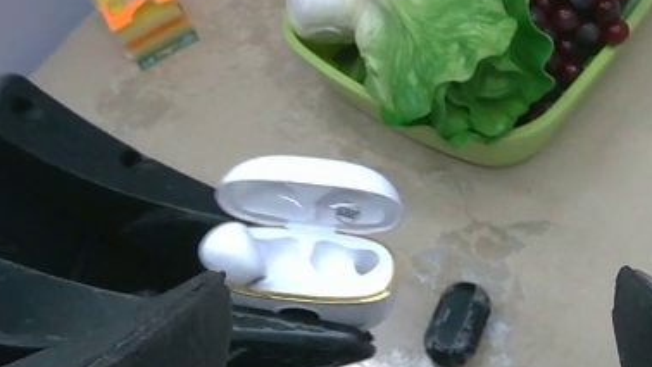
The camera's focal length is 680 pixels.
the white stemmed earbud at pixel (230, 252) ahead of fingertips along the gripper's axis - 1 in
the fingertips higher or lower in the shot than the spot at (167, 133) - Lower
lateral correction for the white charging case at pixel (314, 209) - Left
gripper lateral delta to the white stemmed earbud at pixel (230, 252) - Left: 2 in
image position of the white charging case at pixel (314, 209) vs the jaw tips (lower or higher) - Higher
